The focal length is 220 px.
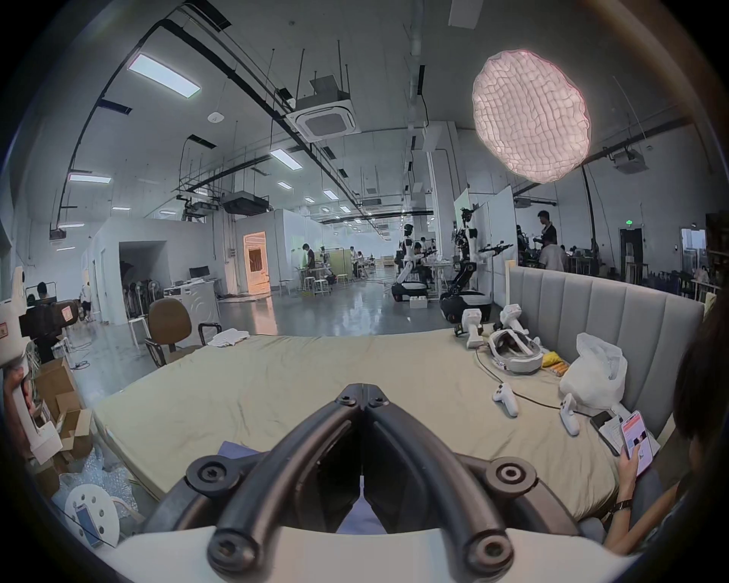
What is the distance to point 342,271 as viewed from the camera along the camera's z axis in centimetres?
726.0

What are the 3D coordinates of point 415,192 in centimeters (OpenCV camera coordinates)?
(179.7, -353.5, 700.2)

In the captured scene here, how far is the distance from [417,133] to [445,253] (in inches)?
154.81

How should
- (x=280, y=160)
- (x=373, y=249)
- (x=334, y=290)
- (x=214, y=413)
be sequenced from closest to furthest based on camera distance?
(x=214, y=413) < (x=280, y=160) < (x=334, y=290) < (x=373, y=249)

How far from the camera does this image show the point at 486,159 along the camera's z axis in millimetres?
5637

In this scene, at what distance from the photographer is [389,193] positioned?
24.815 feet

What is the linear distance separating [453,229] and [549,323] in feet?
17.982

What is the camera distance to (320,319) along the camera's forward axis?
12.273 feet

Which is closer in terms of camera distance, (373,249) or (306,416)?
(306,416)

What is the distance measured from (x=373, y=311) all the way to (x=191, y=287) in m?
2.953

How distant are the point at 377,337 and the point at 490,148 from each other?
150.0 centimetres

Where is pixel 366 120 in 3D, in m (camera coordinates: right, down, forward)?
(0.050, -5.035, 5.041)

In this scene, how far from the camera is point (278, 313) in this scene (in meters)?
4.340

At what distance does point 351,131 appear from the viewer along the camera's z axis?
3136 mm

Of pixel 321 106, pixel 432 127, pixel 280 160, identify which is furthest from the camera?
pixel 280 160

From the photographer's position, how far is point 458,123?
492.9cm

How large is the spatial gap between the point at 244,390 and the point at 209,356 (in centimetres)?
54.4

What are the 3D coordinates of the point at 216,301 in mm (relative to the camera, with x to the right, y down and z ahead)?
(-2091, 136, 2583)

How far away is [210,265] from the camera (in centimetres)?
665.2

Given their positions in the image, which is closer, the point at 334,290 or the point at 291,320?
the point at 291,320

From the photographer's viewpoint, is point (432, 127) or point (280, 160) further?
point (280, 160)

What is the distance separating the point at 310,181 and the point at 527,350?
26.709 feet

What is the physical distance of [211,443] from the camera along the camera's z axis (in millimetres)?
404
